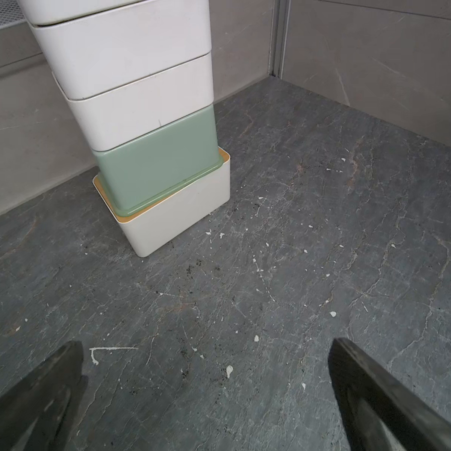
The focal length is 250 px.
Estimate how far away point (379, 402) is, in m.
0.069
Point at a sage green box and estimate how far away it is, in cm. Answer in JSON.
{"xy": [169, 157], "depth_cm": 35.5}
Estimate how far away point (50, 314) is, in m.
0.389
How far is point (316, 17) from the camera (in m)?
0.681
